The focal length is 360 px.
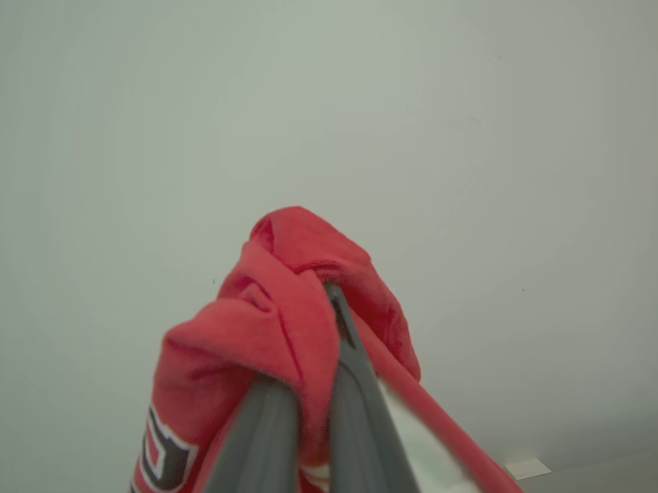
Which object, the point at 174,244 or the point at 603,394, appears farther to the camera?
the point at 603,394

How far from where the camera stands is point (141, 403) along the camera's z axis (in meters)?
0.55

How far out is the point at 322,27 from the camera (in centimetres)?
50.9

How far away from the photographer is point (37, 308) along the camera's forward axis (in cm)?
51.6

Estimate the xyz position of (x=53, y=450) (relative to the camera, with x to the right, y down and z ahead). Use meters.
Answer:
(-0.467, 0.345, 0.545)

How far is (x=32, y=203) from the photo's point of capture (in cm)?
49.7

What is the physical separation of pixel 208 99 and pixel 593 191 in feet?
2.04

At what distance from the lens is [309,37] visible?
1.672ft

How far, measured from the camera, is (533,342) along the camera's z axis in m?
0.62

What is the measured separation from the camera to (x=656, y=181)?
1.961ft

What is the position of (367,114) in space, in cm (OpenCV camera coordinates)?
(5.4, -19.3, 53.4)

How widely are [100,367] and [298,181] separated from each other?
432 millimetres

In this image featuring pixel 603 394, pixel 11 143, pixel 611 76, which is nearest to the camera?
pixel 11 143

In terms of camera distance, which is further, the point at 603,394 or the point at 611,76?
the point at 603,394

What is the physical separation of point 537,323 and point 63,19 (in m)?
0.86

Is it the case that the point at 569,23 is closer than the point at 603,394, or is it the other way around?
the point at 569,23

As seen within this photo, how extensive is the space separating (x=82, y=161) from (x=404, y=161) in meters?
0.47

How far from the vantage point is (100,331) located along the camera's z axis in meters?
0.53

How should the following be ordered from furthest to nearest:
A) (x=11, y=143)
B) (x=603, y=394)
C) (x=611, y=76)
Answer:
(x=603, y=394), (x=611, y=76), (x=11, y=143)

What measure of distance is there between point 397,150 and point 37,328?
619mm

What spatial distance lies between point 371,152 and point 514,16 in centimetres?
28.7

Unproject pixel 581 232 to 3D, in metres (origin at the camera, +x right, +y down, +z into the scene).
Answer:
(0.423, -0.024, 0.597)

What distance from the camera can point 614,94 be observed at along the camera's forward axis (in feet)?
1.86
